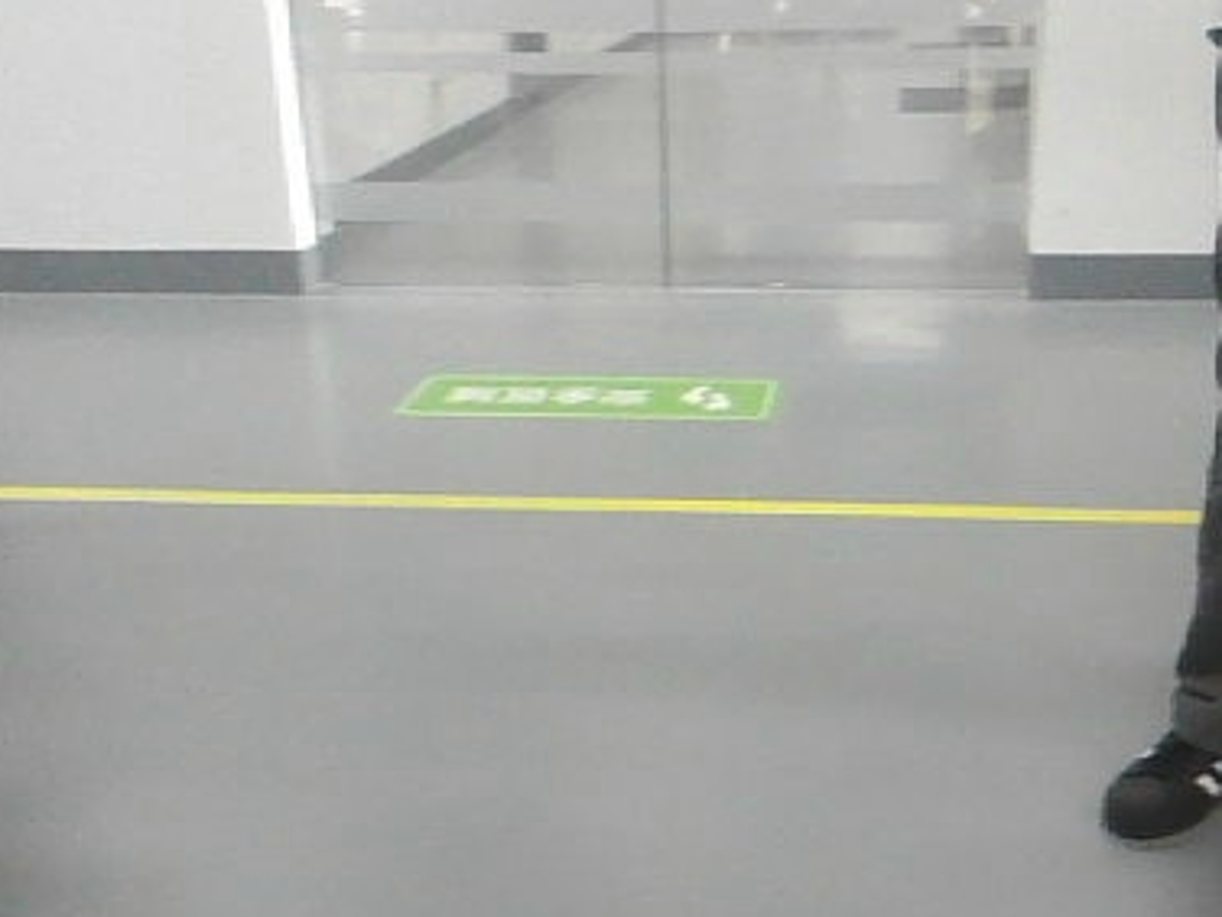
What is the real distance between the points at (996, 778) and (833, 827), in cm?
22.6
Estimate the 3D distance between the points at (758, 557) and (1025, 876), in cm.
91.2
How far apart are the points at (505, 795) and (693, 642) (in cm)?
45.6
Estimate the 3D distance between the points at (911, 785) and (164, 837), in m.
0.867
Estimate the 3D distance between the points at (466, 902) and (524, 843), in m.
0.124
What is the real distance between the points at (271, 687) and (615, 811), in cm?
59.3
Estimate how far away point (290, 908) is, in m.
1.678
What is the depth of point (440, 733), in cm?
201.1
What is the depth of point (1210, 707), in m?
1.766
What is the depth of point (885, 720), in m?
2.050
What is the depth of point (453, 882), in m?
1.706
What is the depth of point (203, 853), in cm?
177.2
